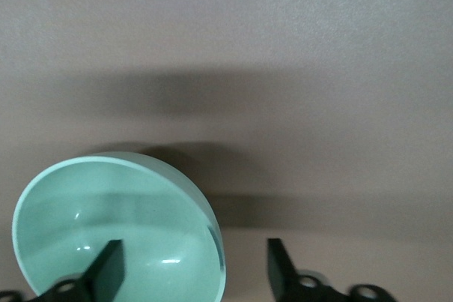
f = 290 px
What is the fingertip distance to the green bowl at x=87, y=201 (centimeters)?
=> approx 9.7 centimeters
